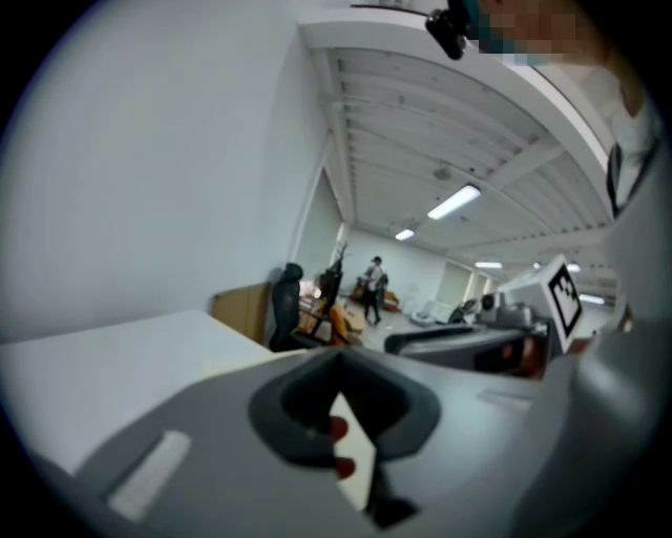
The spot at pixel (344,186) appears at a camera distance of 2.76m.
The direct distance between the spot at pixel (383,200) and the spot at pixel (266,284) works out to 3.07m.
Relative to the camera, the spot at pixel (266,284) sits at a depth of 1.21m.
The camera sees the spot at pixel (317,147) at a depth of 1.36m.
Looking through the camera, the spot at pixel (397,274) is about 5.14m away.
